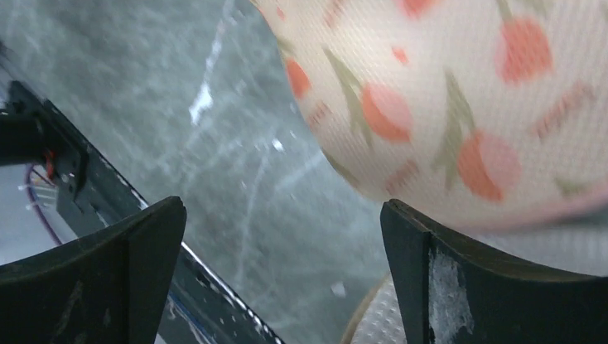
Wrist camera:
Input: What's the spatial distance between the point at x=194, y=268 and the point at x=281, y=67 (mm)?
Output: 199 mm
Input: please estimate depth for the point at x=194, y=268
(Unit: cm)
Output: 32.6 cm
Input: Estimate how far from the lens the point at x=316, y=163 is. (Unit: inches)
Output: 9.3 in
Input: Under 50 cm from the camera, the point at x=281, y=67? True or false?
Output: true
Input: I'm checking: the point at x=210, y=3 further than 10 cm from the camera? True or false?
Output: true
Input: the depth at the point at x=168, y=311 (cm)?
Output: 35.7 cm
